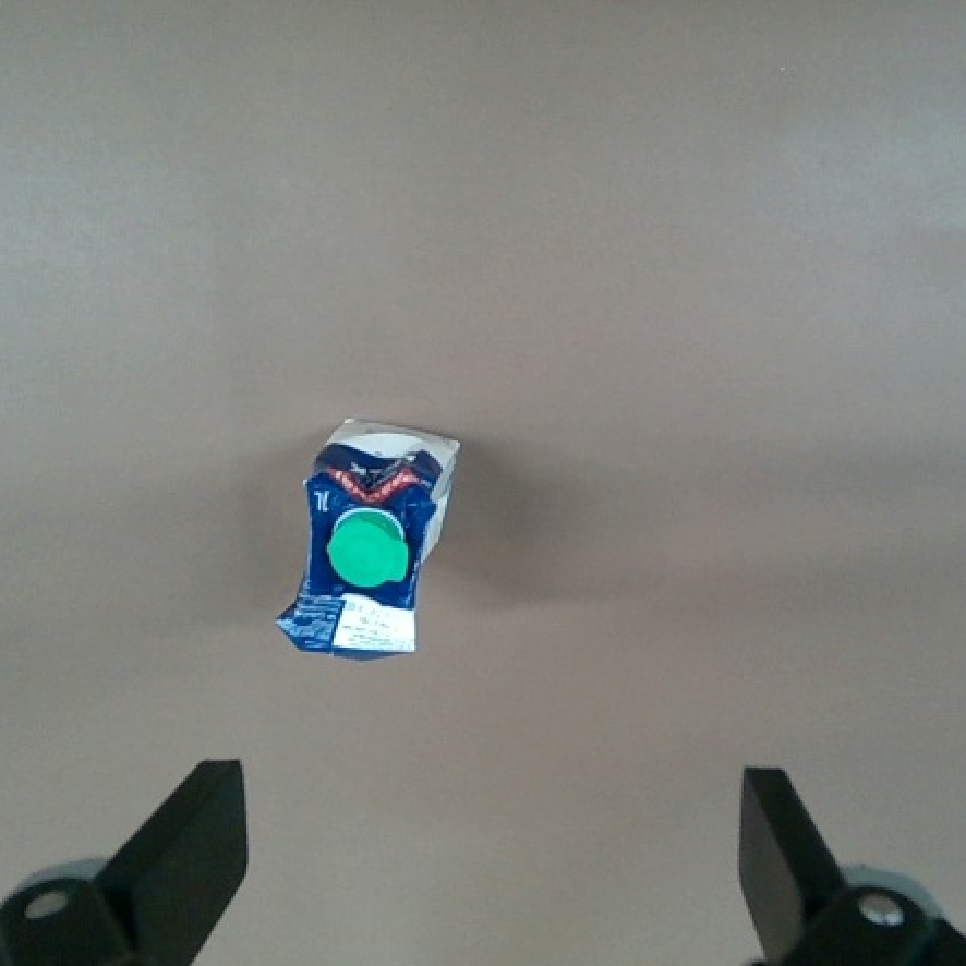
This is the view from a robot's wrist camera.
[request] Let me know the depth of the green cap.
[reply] Approx. 36.6cm
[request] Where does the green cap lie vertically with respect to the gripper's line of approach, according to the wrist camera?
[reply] Up: 0.4cm
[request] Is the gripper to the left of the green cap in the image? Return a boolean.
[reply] False
